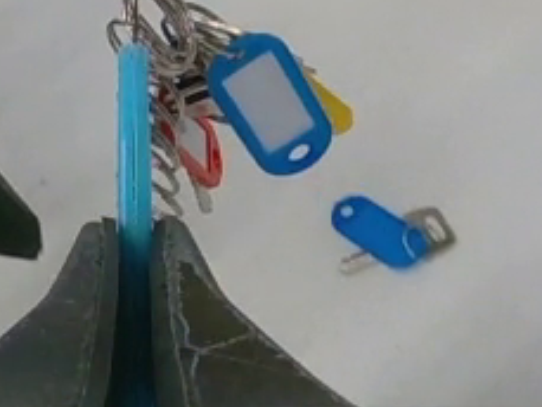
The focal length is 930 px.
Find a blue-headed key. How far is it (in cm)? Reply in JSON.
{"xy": [377, 233], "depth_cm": 41.8}
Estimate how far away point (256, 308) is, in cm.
41.9
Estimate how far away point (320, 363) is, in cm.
39.5
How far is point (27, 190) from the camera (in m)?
0.498
